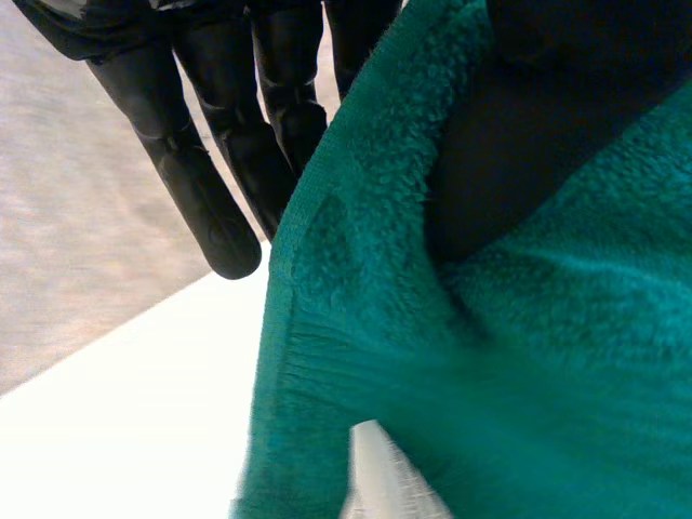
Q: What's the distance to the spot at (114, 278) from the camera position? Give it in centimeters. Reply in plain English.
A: The distance between the lens and the spot at (114, 278) is 52.4 cm.
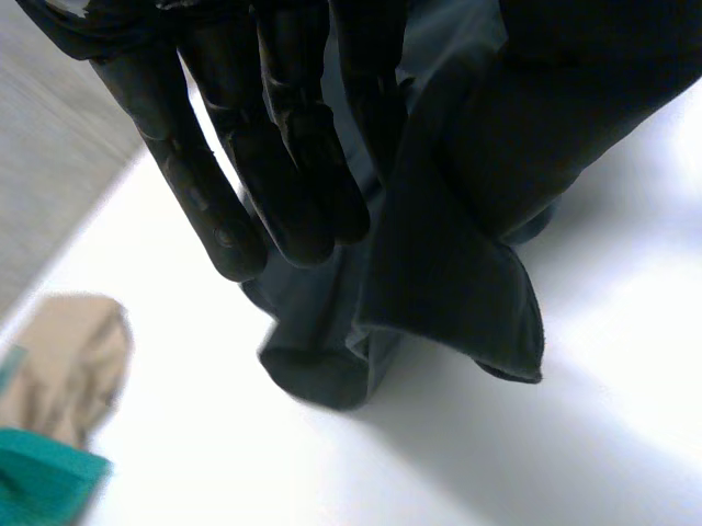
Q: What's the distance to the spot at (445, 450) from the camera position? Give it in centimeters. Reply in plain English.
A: The distance between the lens and the spot at (445, 450) is 20.8 cm.
